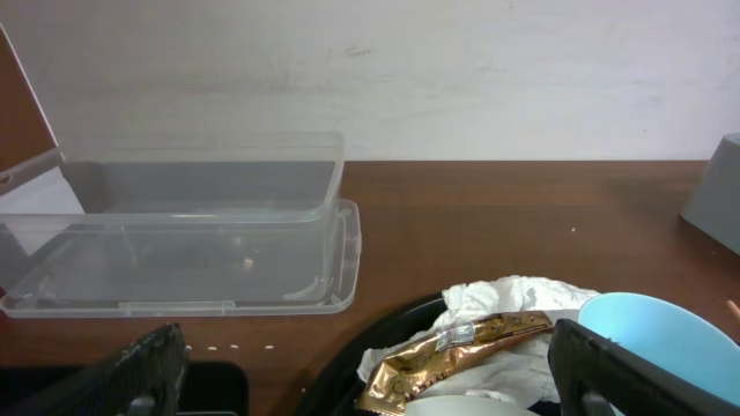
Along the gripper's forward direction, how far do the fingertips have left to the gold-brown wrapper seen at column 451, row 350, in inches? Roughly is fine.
About 5 inches along the axis.
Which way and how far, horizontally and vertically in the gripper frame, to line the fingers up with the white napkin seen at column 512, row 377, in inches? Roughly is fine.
The gripper should go 4 inches to the right and 6 inches down.
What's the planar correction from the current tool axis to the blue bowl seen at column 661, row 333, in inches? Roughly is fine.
The in-plane displacement from the gripper axis to the blue bowl seen at column 661, row 333 amounts to 7 inches to the right and 4 inches down.
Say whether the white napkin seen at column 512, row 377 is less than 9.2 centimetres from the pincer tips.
nope
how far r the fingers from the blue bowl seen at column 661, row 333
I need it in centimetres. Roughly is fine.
I estimate 22 centimetres.
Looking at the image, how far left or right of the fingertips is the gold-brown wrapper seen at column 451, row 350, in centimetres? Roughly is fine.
My estimate is 6 centimetres to the right.
